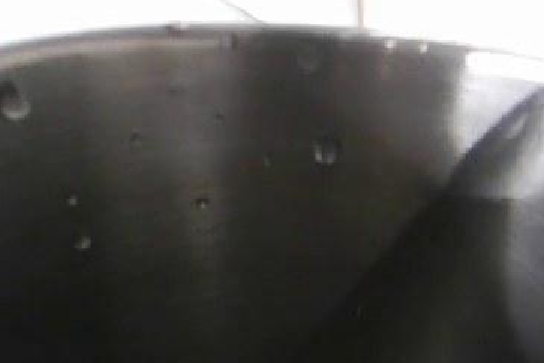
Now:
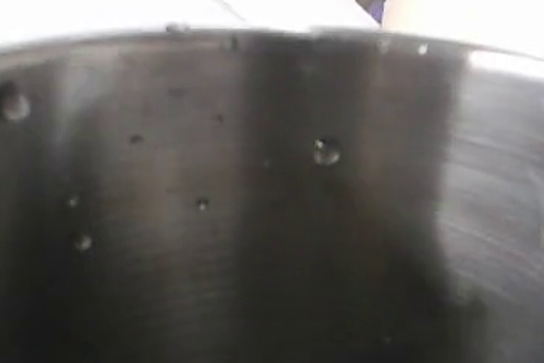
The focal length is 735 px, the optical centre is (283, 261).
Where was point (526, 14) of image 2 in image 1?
out of view
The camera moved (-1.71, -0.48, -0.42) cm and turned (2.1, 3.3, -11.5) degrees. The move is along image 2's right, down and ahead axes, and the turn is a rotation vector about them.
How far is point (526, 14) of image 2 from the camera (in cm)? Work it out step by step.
Match in image 1: out of view, so can't triangulate
Depth by eye ≈ 58.8 cm
